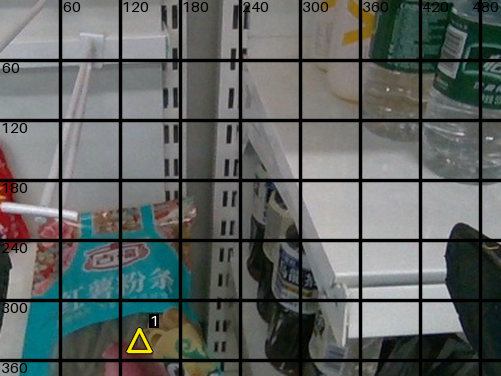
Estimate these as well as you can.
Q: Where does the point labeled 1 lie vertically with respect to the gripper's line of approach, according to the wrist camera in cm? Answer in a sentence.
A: For the arm to point straight at the point labeled 1, its up/down shift in the gripper's own frame is 33.4cm down.
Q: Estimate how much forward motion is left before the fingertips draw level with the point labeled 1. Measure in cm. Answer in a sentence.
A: The forward offset of the point labeled 1 from the gripper's fingertips along the tool axis is 25.3cm.
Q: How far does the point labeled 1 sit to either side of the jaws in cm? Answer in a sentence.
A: The left/right displacement of the point labeled 1 relative to the tool tip is 4.0cm to the left.
